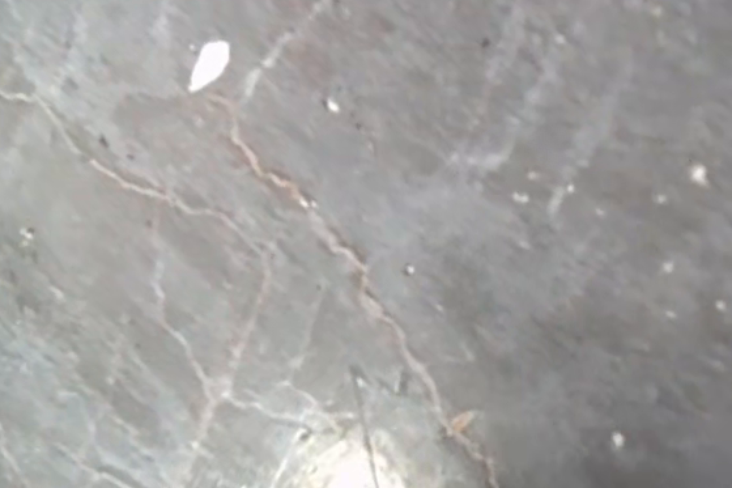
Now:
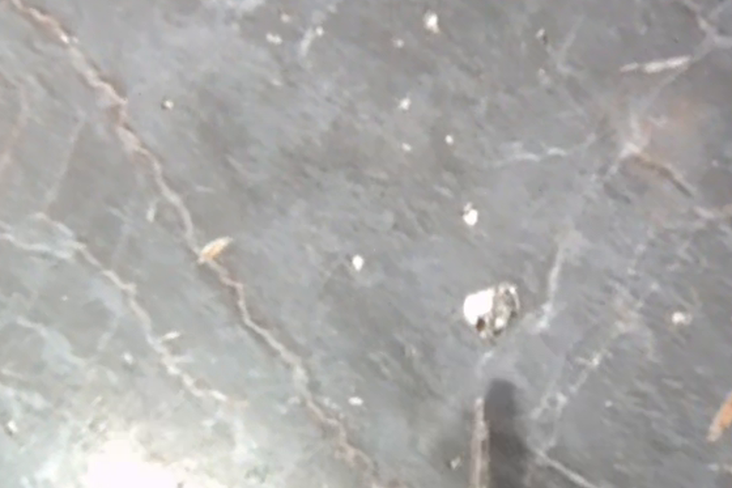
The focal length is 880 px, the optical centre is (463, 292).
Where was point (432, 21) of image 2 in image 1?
[698, 173]
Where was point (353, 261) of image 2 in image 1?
[613, 437]
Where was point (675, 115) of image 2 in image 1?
out of view
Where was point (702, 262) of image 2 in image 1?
out of view
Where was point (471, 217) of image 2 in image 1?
out of view
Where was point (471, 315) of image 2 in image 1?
out of view
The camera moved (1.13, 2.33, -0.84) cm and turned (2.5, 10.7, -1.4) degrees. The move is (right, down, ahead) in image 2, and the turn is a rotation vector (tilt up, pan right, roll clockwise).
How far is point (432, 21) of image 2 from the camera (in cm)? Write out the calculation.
In image 1: (698, 173)
Lens distortion: small, but non-square pixels can throw off triangulation
Depth ≈ 10.6 cm
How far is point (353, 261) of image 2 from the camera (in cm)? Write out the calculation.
In image 1: (613, 437)
Lens distortion: small, but non-square pixels can throw off triangulation
Depth ≈ 10.8 cm
